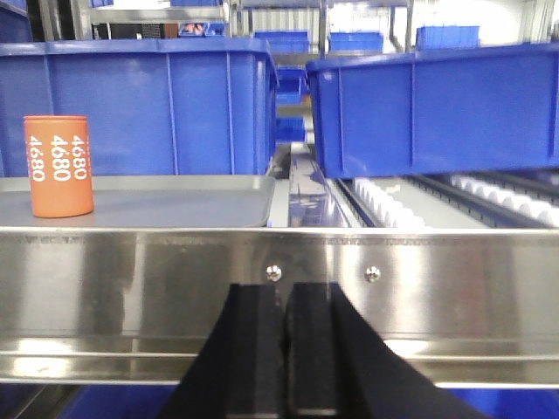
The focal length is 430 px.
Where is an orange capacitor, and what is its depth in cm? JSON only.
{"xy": [57, 140], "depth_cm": 33.9}
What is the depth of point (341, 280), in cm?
25.3
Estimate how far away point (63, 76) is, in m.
0.484
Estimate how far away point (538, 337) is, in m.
0.261
